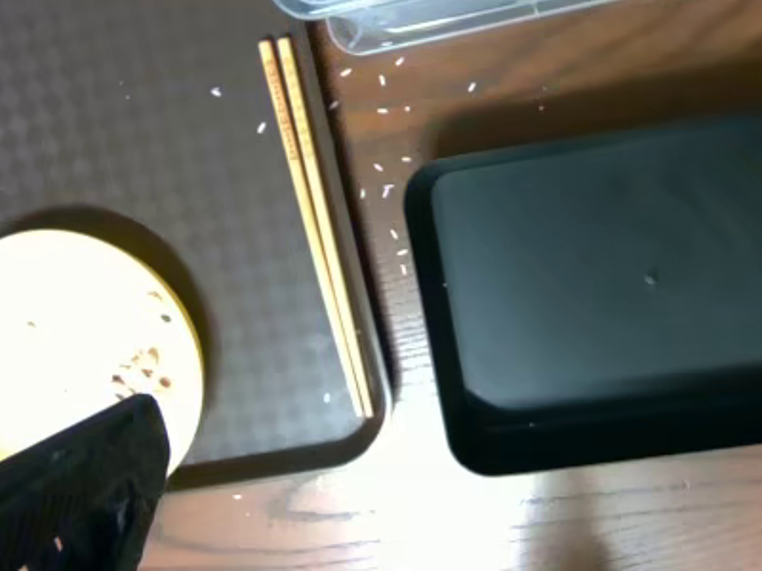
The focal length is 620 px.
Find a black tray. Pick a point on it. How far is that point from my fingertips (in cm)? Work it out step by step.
Where the fingertips would meet: pixel (461, 452), depth ≈ 9.5 cm
Black tray: pixel (673, 282), depth ≈ 36.9 cm
Ahead = object depth - fingertip depth = 36.9 - 9.5 = 27.4 cm
Right of the fingertips ≈ 12.6 cm
Down from the fingertips ≈ 0.0 cm
Total distance = √(ahead² + right² + down²) = √(27.4² + 12.6² + 0.0²) = 30.2 cm
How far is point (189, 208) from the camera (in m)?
0.389
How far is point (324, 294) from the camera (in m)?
0.387
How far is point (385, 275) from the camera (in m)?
0.386
